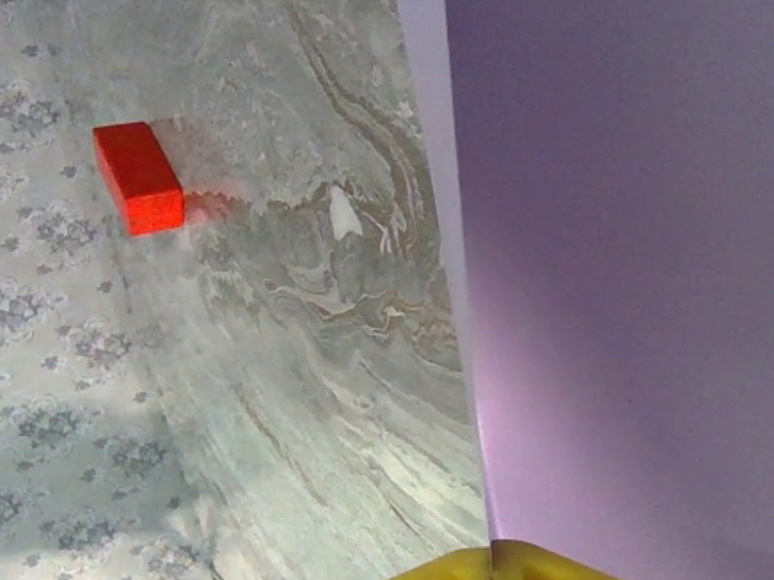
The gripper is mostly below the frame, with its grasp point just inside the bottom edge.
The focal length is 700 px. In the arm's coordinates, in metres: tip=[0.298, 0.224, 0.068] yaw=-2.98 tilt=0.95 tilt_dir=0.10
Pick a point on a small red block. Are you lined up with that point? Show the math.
Small red block: pixel (137, 172)
Spot straight below the gripper: (737, 445)
Offset right in the picture ≈ -0.361 m
Offset up in the picture ≈ 0.000 m
Picture right, in the arm's axes = (cos(yaw), sin(yaw)) = (cos(-2.98), sin(-2.98)) = (-0.987, -0.161)
Picture up, in the arm's axes = (-sin(yaw), cos(yaw)) = (0.161, -0.987)
Move = offset right × picture right + offset up × picture up = -0.361 × (-0.987, -0.161) + 0.000 × (0.161, -0.987) = (0.356, 0.058) m
New position = tip + move = (0.298, 0.224) + (0.356, 0.058) = (0.654, 0.282) m
Distance to move = √(0.356² + 0.058²) = 0.361 m
Lined up (within 0.02 m)? 0.361 ≥ 0.02, so no
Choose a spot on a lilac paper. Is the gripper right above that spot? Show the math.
Lilac paper: pixel (673, 57)
Spot straight below the gripper: (737, 445)
Offset right in the picture ≈ -0.019 m
Offset up in the picture ≈ 0.064 m
Picture right, in the arm's axes = (cos(yaw), sin(yaw)) = (cos(-2.98), sin(-2.98)) = (-0.987, -0.161)
Picture up, in the arm's axes = (-sin(yaw), cos(yaw)) = (0.161, -0.987)
Move = offset right × picture right + offset up × picture up = -0.019 × (-0.987, -0.161) + 0.064 × (0.161, -0.987) = (0.029, -0.060) m
New position = tip + move = (0.298, 0.224) + (0.029, -0.060) = (0.327, 0.164) m
Distance to move = √(0.029² + (-0.060)²) = 0.067 m
Lined up (within 0.02 m)? 0.067 ≥ 0.02, so no
